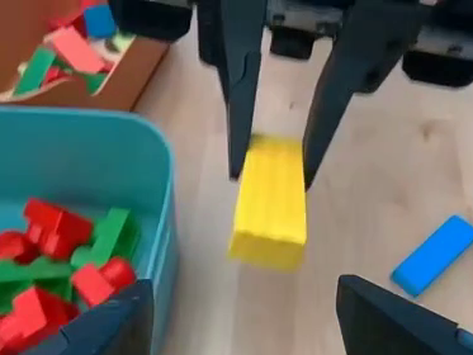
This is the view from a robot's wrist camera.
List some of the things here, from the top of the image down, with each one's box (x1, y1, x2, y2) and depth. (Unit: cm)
red toy block: [49, 27, 105, 75], 44.1 cm
green block: [14, 47, 57, 95], 43.4 cm
green block: [70, 208, 141, 269], 33.7 cm
red toy block: [71, 257, 136, 308], 28.3 cm
red toy block: [0, 287, 79, 352], 27.8 cm

